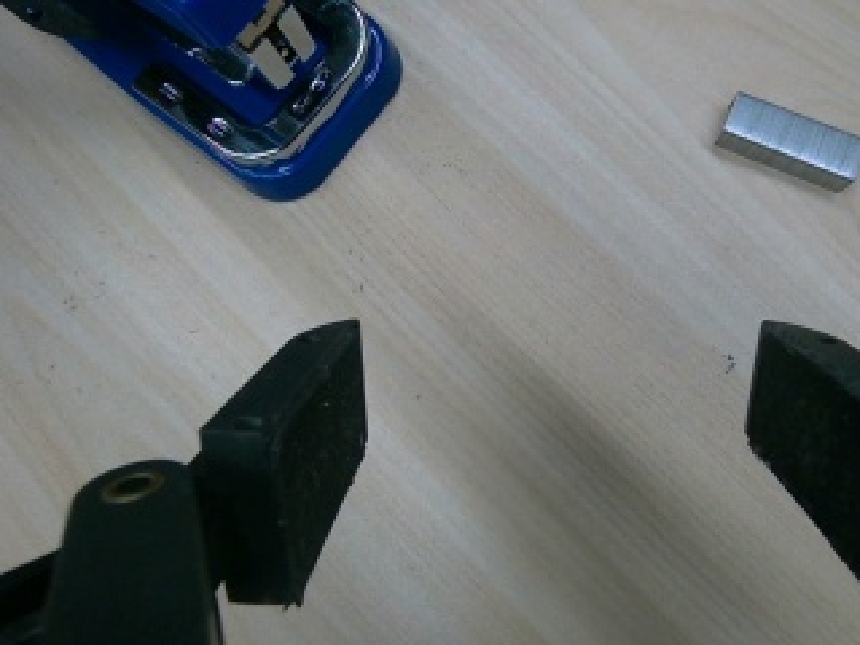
the grey metallic staple strip z-depth: 15 cm
direct distance the stapler located at (x=267, y=73)–the grey metallic staple strip located at (x=769, y=135): 13 cm
physical length of the grey metallic staple strip: 4 cm
depth reading for the stapler located at (x=267, y=73): 14 cm
